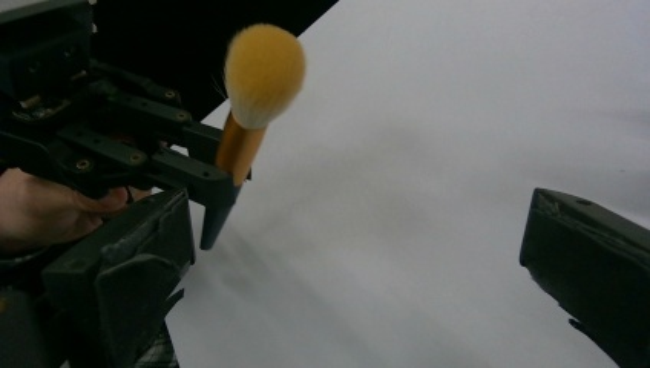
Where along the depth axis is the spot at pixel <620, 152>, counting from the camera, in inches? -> 7.7
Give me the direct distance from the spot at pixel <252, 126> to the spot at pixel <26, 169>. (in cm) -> 13.0
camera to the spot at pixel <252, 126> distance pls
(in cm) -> 13.3
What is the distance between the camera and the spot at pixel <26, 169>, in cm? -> 16.9
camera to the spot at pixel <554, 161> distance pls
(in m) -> 0.211
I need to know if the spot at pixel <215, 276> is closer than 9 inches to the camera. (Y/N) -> N
